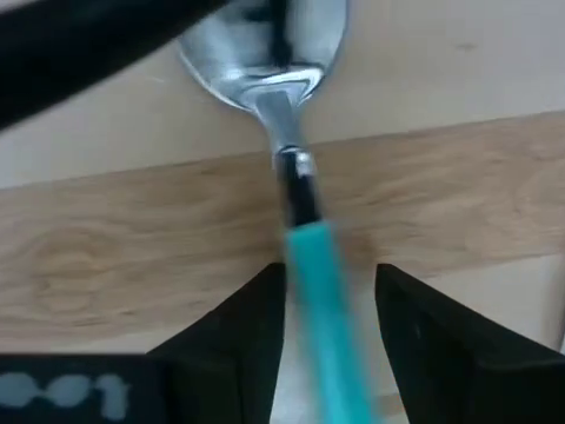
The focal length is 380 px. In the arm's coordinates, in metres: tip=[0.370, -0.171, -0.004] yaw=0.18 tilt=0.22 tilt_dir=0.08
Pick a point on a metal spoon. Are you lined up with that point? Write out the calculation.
Metal spoon: at (294, 201)
Spot straight below the gripper: (333, 281)
Gap right in the image ≈ -0.011 m
Gap up in the image ≈ 0.025 m
Image right, in the arm's axes = (cos(yaw), sin(yaw)) = (cos(0.18), sin(0.18)) = (0.984, 0.179)
Image up, in the arm's axes = (-sin(yaw), cos(yaw)) = (-0.179, 0.984)
Move = gap right · image right + gap up · image up = -0.011 · (0.984, 0.179) + 0.025 · (-0.179, 0.984) = (-0.015, 0.023) m
Target = tip + move = (0.370, -0.171) + (-0.015, 0.023) = (0.355, -0.148) m
Distance to move = √((-0.015)² + 0.023²) = 0.027 m
Lined up (within 0.02 m)? 0.027 ≥ 0.02, so no
